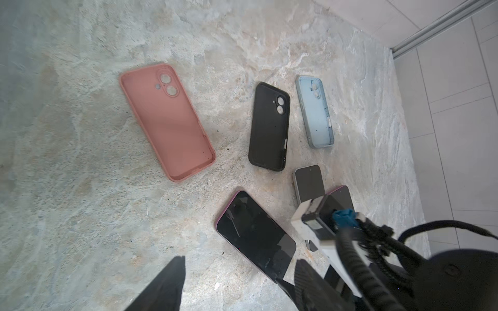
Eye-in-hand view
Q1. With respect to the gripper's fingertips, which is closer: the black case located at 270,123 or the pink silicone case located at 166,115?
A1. The pink silicone case.

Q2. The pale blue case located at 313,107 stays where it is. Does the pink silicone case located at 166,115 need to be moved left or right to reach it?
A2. Right.

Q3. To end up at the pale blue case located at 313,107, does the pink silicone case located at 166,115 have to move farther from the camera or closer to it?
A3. Farther.

